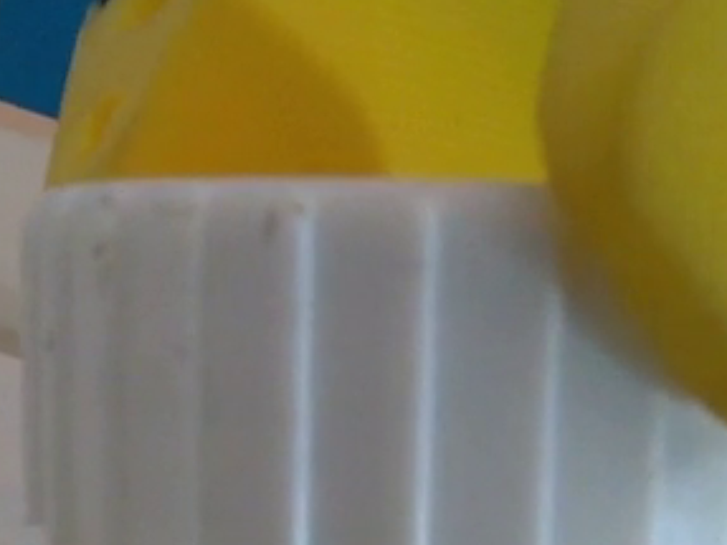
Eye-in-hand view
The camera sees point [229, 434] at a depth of 5 centimetres.
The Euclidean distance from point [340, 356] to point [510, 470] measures 1 centimetre.
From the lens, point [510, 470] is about 5 centimetres away.
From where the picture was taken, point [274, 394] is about 5 centimetres away.
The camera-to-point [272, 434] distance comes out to 5 centimetres.
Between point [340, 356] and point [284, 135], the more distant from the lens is point [284, 135].
